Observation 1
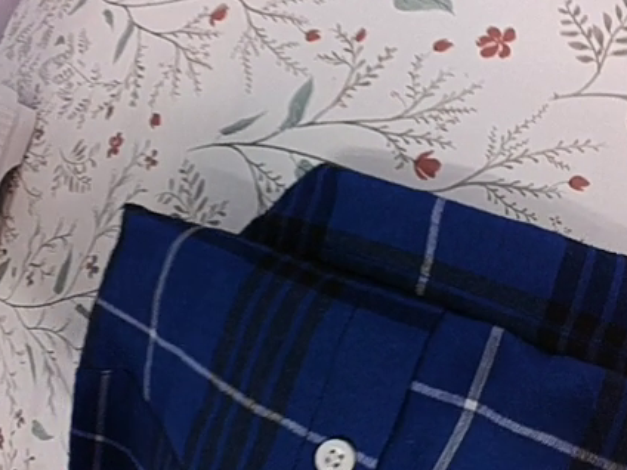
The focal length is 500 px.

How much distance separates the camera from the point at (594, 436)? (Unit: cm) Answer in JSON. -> {"value_cm": 11.1}
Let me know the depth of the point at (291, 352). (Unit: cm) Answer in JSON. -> {"value_cm": 15.9}
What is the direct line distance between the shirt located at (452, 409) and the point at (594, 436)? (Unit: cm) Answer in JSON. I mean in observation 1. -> {"value_cm": 4.1}
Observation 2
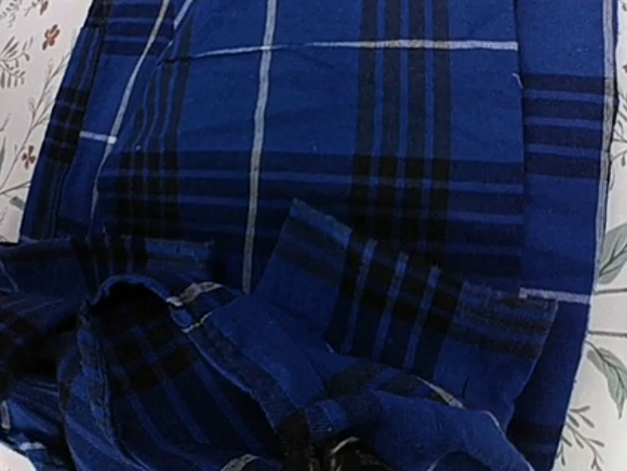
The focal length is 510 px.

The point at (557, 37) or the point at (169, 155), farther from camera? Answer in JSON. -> {"value": "point at (169, 155)"}
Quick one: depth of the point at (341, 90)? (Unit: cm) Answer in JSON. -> {"value_cm": 17.7}
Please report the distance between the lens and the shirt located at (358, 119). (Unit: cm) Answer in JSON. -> {"value_cm": 17.5}
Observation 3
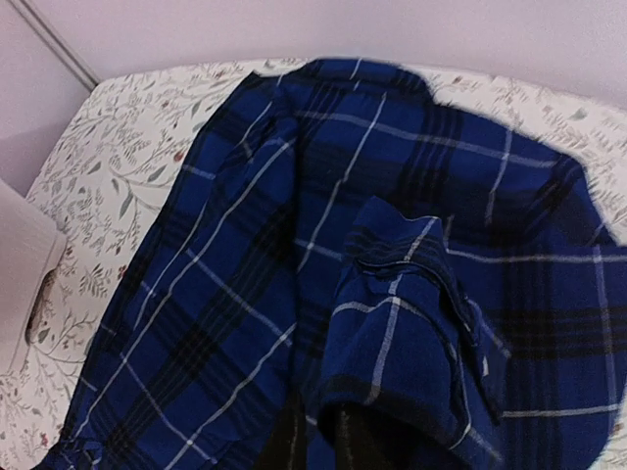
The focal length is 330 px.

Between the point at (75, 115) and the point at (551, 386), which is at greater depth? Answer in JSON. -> {"value": "point at (75, 115)"}
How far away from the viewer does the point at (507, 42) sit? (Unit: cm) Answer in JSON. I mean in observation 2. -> {"value_cm": 16.3}
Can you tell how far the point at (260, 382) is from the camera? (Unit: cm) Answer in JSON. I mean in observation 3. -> {"value_cm": 22.6}
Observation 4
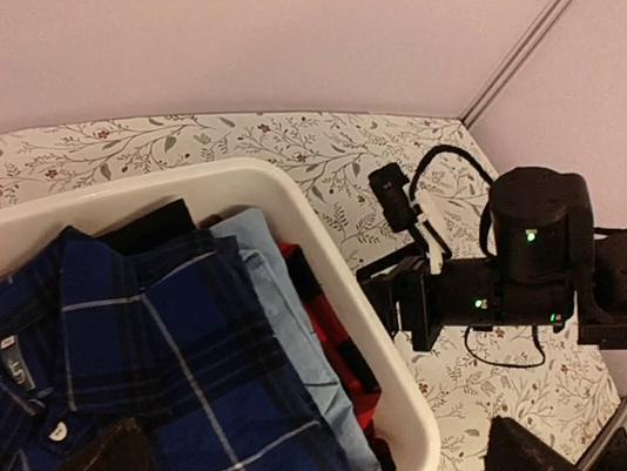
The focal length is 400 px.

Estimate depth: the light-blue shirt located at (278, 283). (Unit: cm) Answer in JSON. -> {"value_cm": 29.2}
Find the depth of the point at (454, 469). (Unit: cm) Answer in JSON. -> {"value_cm": 40.1}
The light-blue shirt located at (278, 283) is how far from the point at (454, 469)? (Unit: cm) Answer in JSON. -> {"value_cm": 33.0}
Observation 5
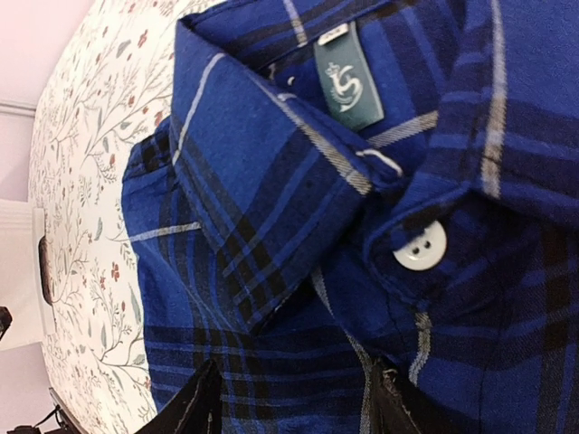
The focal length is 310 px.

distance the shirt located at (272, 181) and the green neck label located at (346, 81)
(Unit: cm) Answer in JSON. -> {"value_cm": 4.7}
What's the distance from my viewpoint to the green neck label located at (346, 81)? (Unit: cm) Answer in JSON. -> {"value_cm": 10.0}
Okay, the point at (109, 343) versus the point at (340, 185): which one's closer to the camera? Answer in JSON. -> {"value": "point at (340, 185)"}
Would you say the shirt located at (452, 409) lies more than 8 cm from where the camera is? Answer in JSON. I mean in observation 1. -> {"value": true}
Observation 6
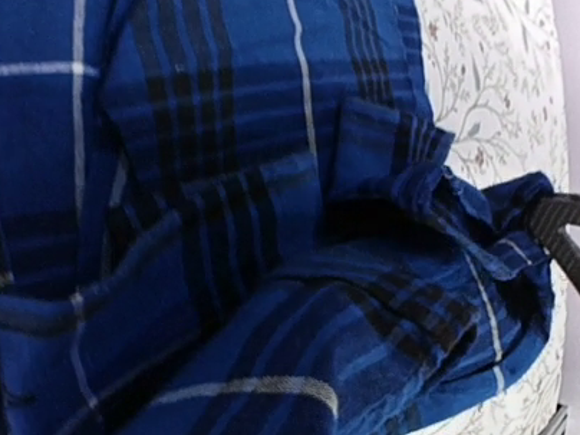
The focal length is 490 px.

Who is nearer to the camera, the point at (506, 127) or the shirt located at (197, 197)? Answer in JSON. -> {"value": "shirt located at (197, 197)"}
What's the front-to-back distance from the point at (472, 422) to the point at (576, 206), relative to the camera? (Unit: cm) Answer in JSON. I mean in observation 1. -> {"value_cm": 3.2}
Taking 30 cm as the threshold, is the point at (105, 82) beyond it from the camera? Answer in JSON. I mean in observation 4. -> {"value": true}
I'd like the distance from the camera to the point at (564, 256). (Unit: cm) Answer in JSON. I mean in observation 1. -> {"value_cm": 13.9}
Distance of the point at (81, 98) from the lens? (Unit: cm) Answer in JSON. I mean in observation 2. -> {"value_cm": 23.8}
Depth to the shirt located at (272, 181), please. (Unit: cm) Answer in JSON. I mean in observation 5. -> {"value_cm": 8.4}
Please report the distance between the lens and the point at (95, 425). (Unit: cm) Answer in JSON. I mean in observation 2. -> {"value_cm": 12.2}
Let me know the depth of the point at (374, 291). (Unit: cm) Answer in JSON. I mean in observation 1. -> {"value_cm": 15.9}
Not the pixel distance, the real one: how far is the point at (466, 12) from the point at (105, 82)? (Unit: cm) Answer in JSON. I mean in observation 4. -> {"value_cm": 58.8}
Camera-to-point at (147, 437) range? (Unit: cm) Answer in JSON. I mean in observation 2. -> {"value_cm": 11.6}
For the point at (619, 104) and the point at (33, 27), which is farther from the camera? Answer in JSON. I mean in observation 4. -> {"value": "point at (619, 104)"}
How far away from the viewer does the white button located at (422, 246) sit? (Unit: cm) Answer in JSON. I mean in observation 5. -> {"value_cm": 6.7}
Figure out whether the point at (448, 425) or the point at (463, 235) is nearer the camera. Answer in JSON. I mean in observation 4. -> {"value": "point at (448, 425)"}
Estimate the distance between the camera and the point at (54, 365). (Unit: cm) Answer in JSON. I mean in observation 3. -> {"value_cm": 29.6}
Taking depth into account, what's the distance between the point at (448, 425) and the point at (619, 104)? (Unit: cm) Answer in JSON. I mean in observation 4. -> {"value_cm": 64.3}
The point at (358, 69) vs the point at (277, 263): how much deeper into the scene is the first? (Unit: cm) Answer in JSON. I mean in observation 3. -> {"value_cm": 6.8}
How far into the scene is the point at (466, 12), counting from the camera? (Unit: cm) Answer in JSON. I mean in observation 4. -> {"value_cm": 59.0}
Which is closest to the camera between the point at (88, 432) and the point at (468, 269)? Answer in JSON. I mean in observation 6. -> {"value": "point at (88, 432)"}
